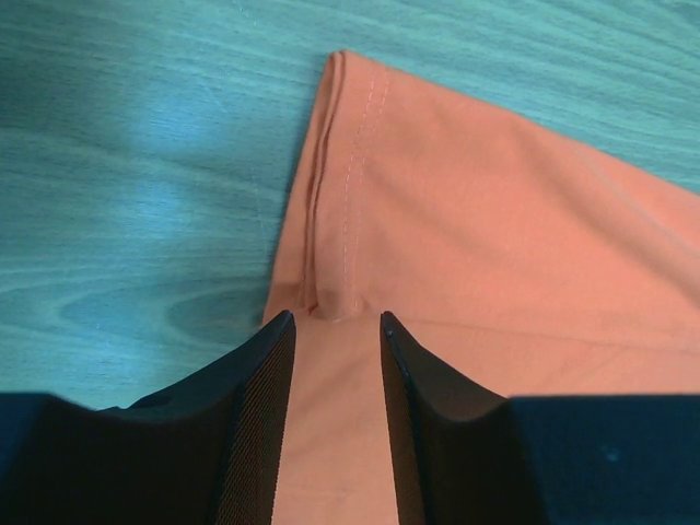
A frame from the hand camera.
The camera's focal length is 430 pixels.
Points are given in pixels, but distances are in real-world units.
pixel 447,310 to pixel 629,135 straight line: 12.7 cm
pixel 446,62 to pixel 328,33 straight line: 5.1 cm
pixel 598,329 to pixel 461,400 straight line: 18.9 cm
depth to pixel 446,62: 17.7 cm
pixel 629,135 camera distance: 21.0 cm
